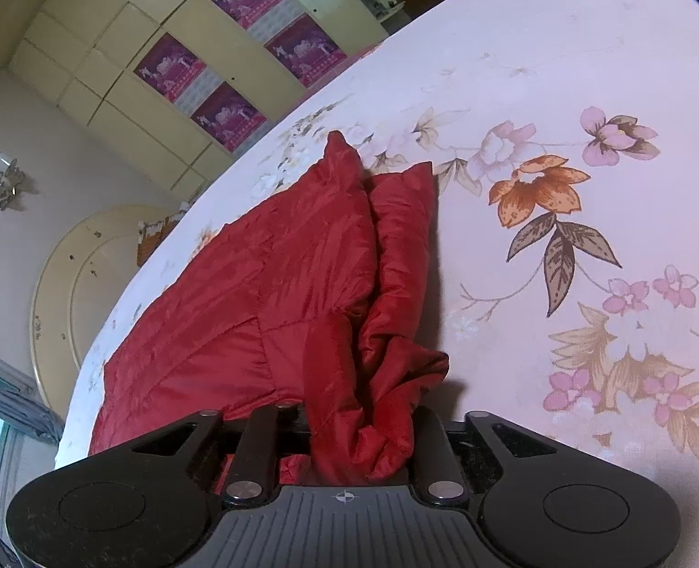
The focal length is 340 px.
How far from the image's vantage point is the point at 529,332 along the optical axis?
0.15 meters

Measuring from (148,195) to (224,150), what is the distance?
2.226 ft

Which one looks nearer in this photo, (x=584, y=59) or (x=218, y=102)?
(x=584, y=59)

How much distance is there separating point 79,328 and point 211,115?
1748mm

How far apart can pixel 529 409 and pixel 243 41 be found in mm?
2609

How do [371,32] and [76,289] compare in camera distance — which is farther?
[371,32]

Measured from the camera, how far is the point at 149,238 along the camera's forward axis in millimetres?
1838

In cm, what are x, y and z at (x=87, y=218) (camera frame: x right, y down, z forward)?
(-153.6, -41.3, 156.1)

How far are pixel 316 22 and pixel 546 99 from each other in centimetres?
241.9

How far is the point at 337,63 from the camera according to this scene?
84.51 inches

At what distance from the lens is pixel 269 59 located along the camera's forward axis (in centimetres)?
201.3

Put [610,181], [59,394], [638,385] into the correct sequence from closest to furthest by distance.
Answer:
[638,385]
[610,181]
[59,394]

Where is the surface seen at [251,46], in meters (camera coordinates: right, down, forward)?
(-0.679, -1.678, 1.916)

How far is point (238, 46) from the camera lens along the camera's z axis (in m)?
1.89

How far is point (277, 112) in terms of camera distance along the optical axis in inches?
90.82

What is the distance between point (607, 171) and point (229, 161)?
2.70 m

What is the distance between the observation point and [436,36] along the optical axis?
17.96 inches

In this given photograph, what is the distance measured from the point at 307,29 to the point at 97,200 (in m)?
1.81

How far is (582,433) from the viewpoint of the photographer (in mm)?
106

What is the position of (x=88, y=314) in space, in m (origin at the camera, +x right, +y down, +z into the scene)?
(-1.277, 0.125, 1.321)

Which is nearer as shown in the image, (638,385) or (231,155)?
(638,385)

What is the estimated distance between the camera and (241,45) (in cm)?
189.3

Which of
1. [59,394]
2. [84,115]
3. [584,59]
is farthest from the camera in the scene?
[84,115]
